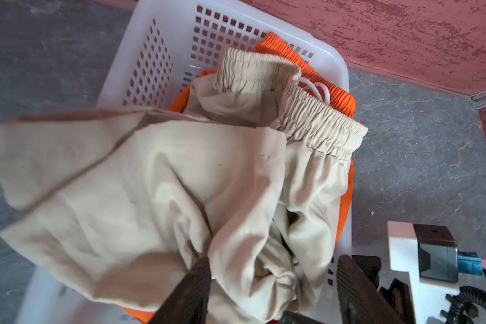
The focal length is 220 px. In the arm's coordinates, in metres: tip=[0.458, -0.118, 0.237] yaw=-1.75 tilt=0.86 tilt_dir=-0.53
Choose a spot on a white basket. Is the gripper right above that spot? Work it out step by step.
White basket: pixel (189, 21)
Going straight down, the gripper lands at: (235, 252)
Offset right in the image ≈ -0.050 m
Offset up in the image ≈ 0.211 m
Image right, in the arm's axes = (cos(yaw), sin(yaw)) = (cos(-1.75), sin(-1.75)) = (-0.178, -0.984)
Image up, in the arm's axes = (-sin(yaw), cos(yaw)) = (0.984, -0.178)
Move = offset right × image right + offset up × image up = -0.050 × (-0.178, -0.984) + 0.211 × (0.984, -0.178) = (0.217, 0.012) m
New position = tip + move = (0.458, -0.118) + (0.217, 0.012) = (0.675, -0.106) m
Distance to move = √(0.217² + 0.012²) = 0.217 m
Lined up (within 0.02 m)? 0.217 ≥ 0.02, so no
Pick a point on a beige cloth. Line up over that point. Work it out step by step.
Beige cloth: pixel (141, 190)
Going straight down, the gripper lands at: (235, 252)
Offset right in the image ≈ -0.066 m
Offset up in the image ≈ 0.039 m
Image right, in the arm's axes = (cos(yaw), sin(yaw)) = (cos(-1.75), sin(-1.75)) = (-0.178, -0.984)
Image up, in the arm's axes = (-sin(yaw), cos(yaw)) = (0.984, -0.178)
Move = offset right × image right + offset up × image up = -0.066 × (-0.178, -0.984) + 0.039 × (0.984, -0.178) = (0.050, 0.058) m
New position = tip + move = (0.458, -0.118) + (0.050, 0.058) = (0.508, -0.060) m
Distance to move = √(0.050² + 0.058²) = 0.077 m
Already lined up (within 0.02 m)? 0.077 ≥ 0.02, so no
